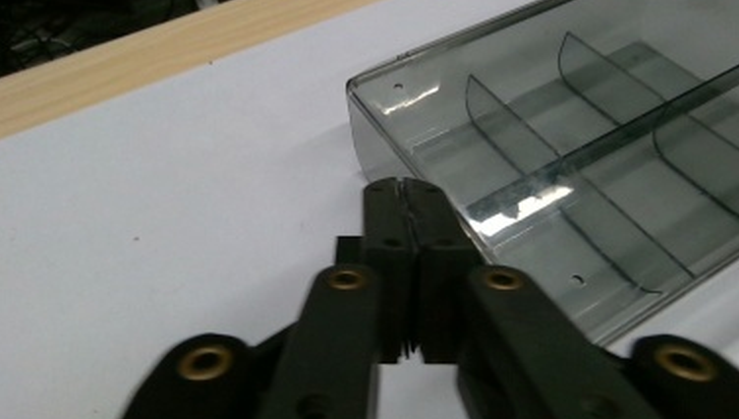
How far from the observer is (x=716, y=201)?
0.557ft

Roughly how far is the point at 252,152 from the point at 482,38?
120 mm

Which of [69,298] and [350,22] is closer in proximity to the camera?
[69,298]

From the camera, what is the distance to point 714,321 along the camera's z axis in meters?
0.153

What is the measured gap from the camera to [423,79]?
7.22 inches

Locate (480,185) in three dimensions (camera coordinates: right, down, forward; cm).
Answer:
(4.7, -1.0, 18.1)

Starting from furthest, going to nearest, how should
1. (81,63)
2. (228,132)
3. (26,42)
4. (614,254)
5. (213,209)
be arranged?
(26,42) → (81,63) → (228,132) → (213,209) → (614,254)

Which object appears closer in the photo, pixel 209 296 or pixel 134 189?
pixel 209 296

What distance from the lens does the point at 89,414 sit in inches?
5.86

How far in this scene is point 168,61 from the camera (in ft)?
0.967

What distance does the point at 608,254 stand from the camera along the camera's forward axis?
0.539 ft

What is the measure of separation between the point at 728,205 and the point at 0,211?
0.322 meters

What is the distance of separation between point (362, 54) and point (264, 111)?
68 mm

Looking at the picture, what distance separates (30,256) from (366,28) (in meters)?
0.215

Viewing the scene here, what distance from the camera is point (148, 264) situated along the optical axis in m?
0.181

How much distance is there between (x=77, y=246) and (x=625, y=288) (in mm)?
227

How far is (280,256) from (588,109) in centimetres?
16.3

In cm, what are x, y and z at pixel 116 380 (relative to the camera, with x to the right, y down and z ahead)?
(-9.3, 6.3, 15.5)

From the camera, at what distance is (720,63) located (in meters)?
0.203

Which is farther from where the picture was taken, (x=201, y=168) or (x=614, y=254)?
(x=201, y=168)

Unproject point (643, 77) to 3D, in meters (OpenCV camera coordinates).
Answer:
(0.137, -0.066, 0.212)

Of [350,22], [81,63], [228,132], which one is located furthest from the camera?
[81,63]

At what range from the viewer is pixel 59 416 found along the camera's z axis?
149 mm
